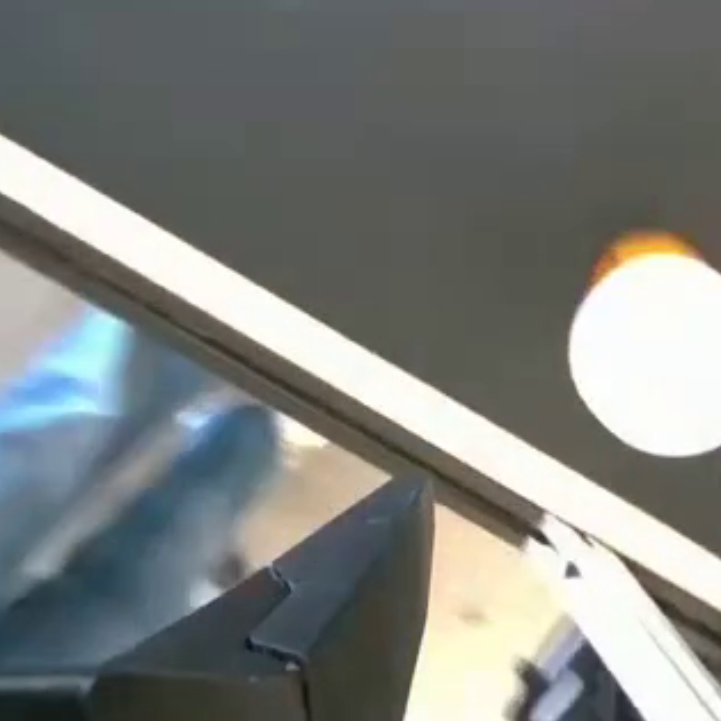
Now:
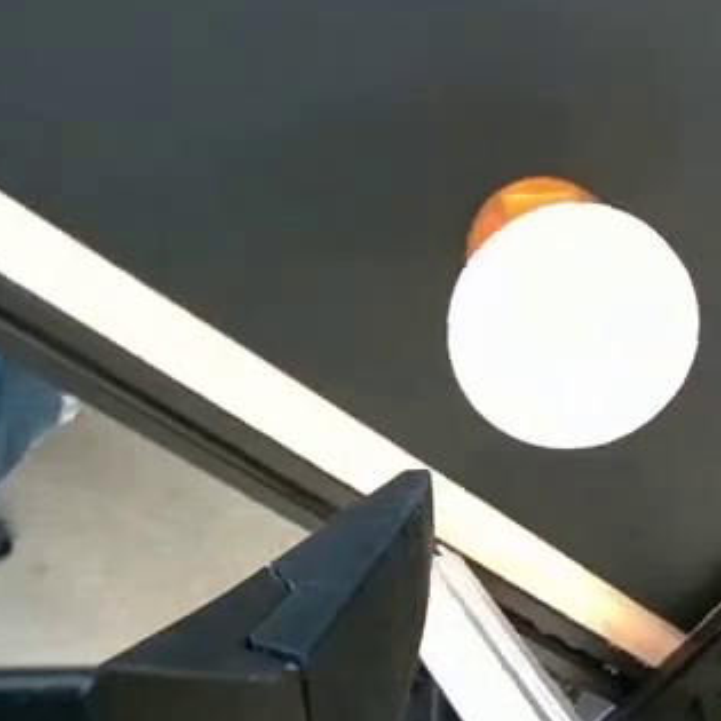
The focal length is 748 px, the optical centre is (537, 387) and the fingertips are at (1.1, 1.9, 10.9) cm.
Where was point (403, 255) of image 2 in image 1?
[543, 297]
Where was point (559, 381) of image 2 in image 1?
[663, 399]
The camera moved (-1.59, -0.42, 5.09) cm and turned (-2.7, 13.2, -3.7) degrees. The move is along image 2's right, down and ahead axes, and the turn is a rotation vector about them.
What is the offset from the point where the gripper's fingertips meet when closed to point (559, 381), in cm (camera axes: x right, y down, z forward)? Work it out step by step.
Match in image 1: (663, 399)
Lens distortion: small
With the camera's turn undone = (663, 399) rotated by (2.7, -13.2, 3.7) degrees = (490, 366)
Disparity in x = 490 − 559 = -69 px
Pixels from centre = 490 − 537 = -47 px
Depth = (focal length × move right − pixels from centre × move ahead) / disparity = (748 × (-1.59) − (-47) × 5.09) / (-69) = (-1189.32 − (-239.23)) / (-69) = -950.09 / (-69) = 13.8 cm
Right of the camera = (x − centre x) × depth / focal length = (559 − 537) × 13.8 / 748 = 0.4 cm
Down from the camera = (y − centre y) × depth / focal length = (381 − 387) × 13.8 / 748 = -0.1 cm
Offset = (right, down, depth) − fingertips = (0.4, -0.1, 13.8) − (1.1, 1.9, 10.9) = (-0.7, -2.0, 2.9) cm
Would closing now pinch that exact spot? no
